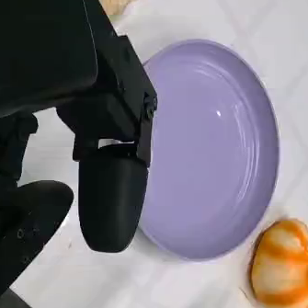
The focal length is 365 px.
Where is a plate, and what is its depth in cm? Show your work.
Position in the image: (218, 159)
Edge pixels: (206, 258), (214, 42)
Size in the image = √((214 - 206)² + (258 - 42)²) = 216 px
Real size ≈ 19.7 cm
Depth = focal length · real size / size in the image = 365 · 19.7 / 216 = 33.3 cm
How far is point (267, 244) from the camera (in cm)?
38.8
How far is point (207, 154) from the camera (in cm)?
35.1
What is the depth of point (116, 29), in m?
0.303
